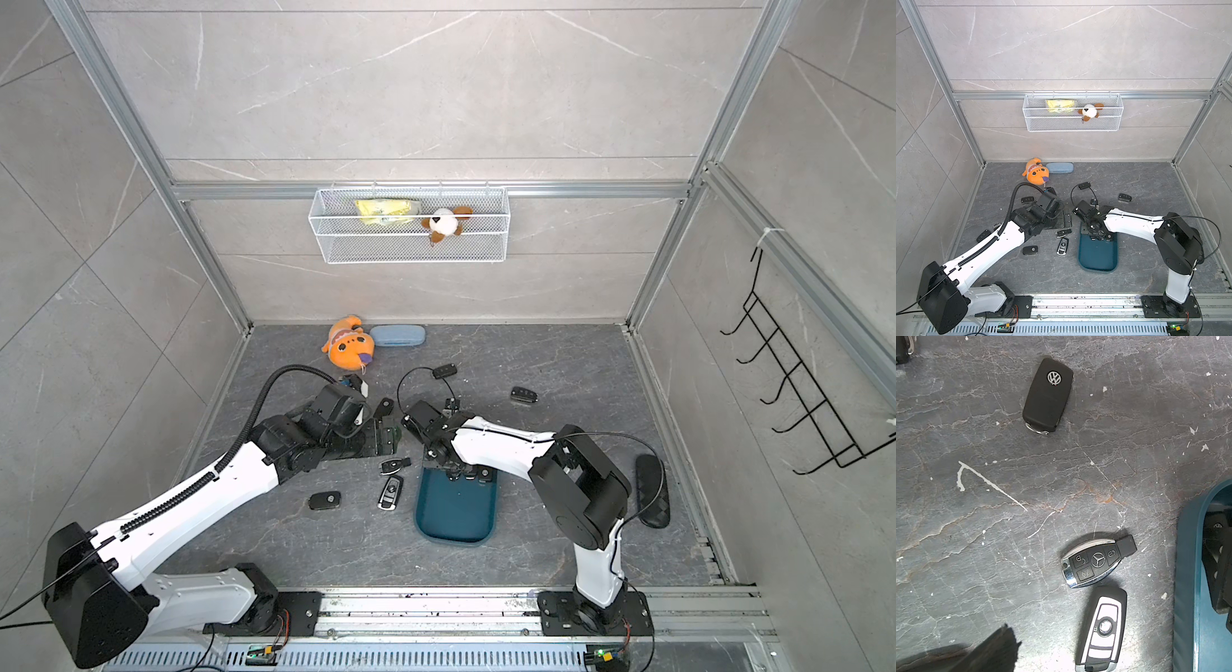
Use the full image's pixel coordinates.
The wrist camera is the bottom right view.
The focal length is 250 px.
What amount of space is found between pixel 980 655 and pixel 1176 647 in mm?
211

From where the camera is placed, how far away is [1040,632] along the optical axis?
0.811 feet

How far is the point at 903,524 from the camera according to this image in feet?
0.830

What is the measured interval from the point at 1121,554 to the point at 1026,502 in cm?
10.1

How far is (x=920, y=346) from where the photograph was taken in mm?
267

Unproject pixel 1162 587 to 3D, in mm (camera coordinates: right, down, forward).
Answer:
(106, 85, 252)

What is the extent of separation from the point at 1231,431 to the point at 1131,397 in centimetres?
13.4

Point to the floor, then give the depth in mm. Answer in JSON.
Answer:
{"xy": [934, 480], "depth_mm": 256}

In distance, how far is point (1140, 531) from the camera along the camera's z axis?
257 mm

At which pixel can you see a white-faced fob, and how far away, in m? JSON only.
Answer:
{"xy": [1102, 630], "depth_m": 0.231}

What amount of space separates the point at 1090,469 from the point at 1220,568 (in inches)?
5.99

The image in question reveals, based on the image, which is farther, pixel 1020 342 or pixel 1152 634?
pixel 1020 342

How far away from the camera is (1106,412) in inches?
10.52

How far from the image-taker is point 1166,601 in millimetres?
251

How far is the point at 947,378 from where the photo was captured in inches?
10.42

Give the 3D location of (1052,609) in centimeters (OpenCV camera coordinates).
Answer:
(-0.8, 9.3, 24.9)

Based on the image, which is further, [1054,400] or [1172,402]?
[1172,402]

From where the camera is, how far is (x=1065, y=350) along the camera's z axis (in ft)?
0.890
